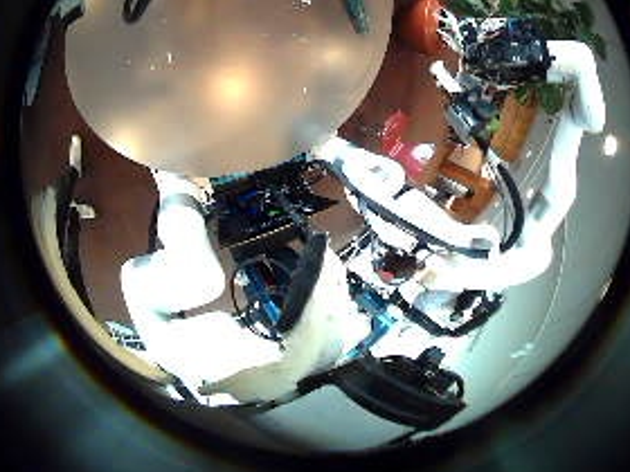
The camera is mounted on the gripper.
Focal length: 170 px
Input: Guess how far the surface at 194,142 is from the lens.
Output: ~266 mm.
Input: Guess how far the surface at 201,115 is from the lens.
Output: ~232 mm.
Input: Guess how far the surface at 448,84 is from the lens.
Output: ~134 mm.
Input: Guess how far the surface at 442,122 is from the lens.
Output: ~3035 mm.
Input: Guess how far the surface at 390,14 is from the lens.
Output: ~174 mm.
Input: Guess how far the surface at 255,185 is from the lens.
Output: ~495 mm.
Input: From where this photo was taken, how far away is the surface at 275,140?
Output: ~361 mm.
